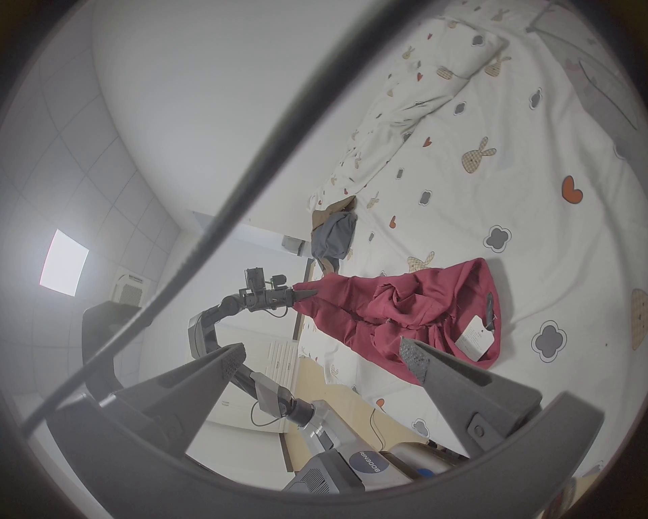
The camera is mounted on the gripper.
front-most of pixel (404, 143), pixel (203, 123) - Pixel (404, 143)
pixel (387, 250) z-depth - 0.52 meters
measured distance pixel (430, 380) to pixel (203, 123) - 1.84 meters
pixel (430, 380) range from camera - 0.06 meters
